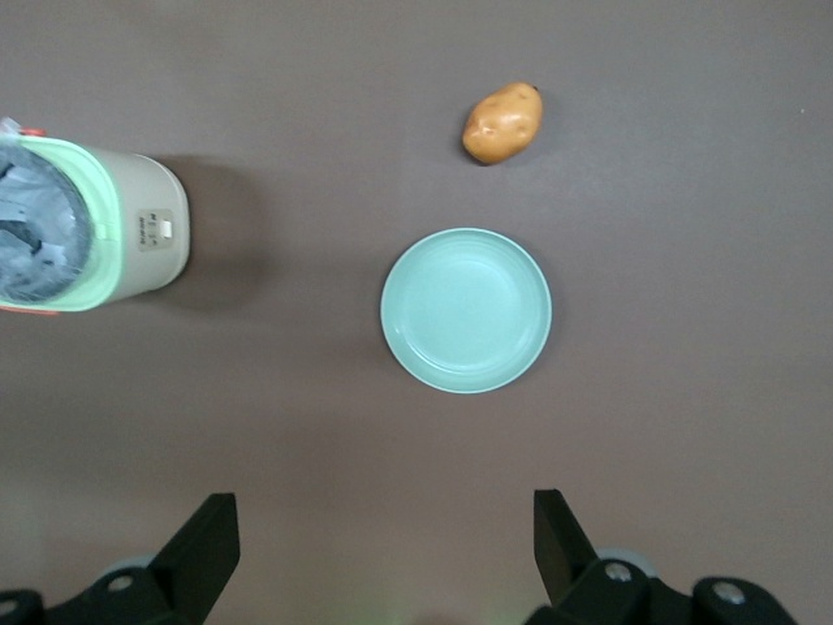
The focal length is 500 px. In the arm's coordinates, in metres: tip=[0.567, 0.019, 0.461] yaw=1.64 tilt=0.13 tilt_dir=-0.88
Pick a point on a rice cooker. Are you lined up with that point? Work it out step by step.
Rice cooker: at (91, 229)
Spot straight below the gripper: (456, 280)
Offset right in the picture ≈ -0.322 m
Offset up in the picture ≈ 0.071 m
Picture right, in the arm's axes = (cos(yaw), sin(yaw)) = (cos(1.64), sin(1.64)) = (-0.069, 0.998)
Picture up, in the arm's axes = (-sin(yaw), cos(yaw)) = (-0.998, -0.069)
Move = offset right · picture right + offset up · picture up = -0.322 · (-0.069, 0.998) + 0.071 · (-0.998, -0.069) = (-0.049, -0.326) m
Goal = tip + move = (0.567, 0.019) + (-0.049, -0.326) = (0.518, -0.307) m
Length of the move = √((-0.049)² + (-0.326)²) = 0.330 m
Lined up (within 0.02 m)? 0.330 ≥ 0.02, so no
